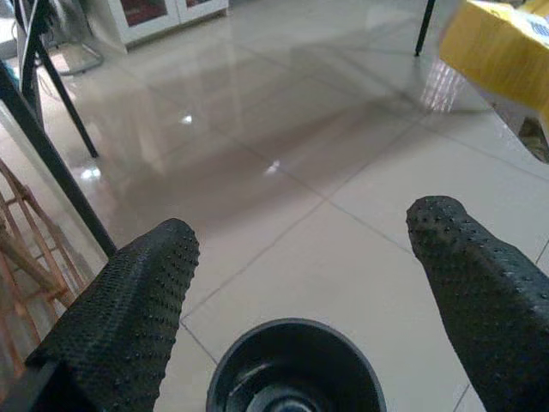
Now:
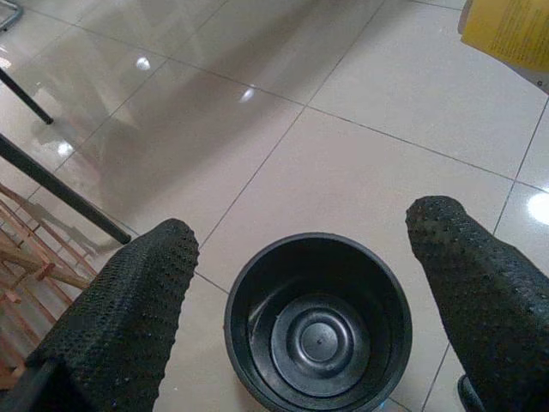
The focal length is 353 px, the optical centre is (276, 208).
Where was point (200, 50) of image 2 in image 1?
[242, 127]
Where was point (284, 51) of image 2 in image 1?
[316, 146]
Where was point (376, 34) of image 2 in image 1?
[399, 152]
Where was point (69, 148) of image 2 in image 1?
[102, 182]
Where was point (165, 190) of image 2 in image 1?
hidden
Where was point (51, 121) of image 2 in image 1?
[96, 154]
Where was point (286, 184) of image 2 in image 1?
[292, 266]
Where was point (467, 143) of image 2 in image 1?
hidden
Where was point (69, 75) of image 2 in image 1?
[123, 119]
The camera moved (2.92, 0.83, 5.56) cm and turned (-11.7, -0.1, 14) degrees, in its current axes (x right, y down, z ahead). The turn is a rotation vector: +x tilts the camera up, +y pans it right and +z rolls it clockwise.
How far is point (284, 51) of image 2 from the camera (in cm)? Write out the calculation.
Match in image 1: (316, 146)
Lens distortion: small
With the camera's turn undone = (316, 146) rotated by (11.7, 0.1, -14) degrees = (293, 60)
Parallax in x = 293 - 284 = 9 px, too small to triangulate
Estimated depth: about 106.9 cm
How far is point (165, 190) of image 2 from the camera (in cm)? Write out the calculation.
Match in image 1: hidden, so can't triangulate
Estimated depth: about 89.8 cm
